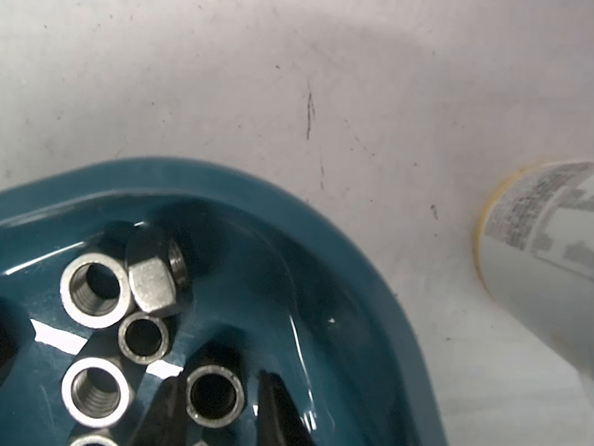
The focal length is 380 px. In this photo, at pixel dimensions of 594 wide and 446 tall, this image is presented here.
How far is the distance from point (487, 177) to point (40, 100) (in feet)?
0.49

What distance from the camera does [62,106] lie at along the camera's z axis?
110mm

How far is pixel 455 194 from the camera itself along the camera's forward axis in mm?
135

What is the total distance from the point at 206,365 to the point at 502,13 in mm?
140

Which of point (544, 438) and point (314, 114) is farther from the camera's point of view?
point (544, 438)

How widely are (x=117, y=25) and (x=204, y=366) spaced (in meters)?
0.11

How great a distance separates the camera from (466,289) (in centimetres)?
14.2

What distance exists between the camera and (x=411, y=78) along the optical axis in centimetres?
12.6

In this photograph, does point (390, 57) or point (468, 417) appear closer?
point (390, 57)

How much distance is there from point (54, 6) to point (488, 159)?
14.9 cm

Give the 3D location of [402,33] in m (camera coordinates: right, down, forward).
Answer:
(0.033, -0.057, 0.123)

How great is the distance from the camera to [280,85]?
0.12 metres

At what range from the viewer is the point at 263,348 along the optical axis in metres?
0.13

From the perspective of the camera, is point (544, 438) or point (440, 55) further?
point (544, 438)

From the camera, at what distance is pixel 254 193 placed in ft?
0.21

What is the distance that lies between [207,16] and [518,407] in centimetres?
16.2

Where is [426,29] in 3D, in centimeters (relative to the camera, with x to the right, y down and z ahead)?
(4.0, -5.8, 12.4)

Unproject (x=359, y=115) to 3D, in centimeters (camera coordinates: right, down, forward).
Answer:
(1.9, -3.3, 12.6)

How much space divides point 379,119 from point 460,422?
10.2cm

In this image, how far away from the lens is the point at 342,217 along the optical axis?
0.13m

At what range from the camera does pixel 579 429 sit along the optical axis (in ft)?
0.52
